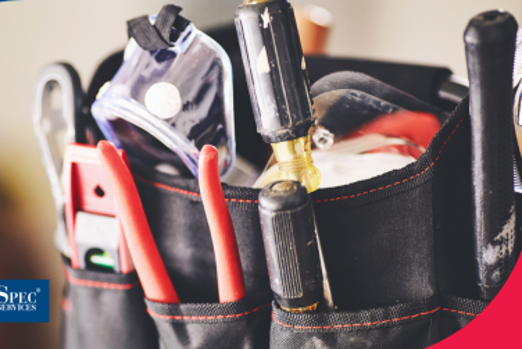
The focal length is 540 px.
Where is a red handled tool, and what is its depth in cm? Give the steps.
Position in the image: (136, 227)
Opposite edges: (104, 141), (164, 302)
Span in pixels = sqrt((164 - 104)**2 + (302 - 141)**2) = 172 px
Actual span ~ 10.5 cm
Distance = focal length * actual span / span in pixels = 540 * 10.5 / 172 = 33.0 cm
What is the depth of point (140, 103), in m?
0.356
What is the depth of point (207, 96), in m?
0.366
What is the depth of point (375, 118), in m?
0.396
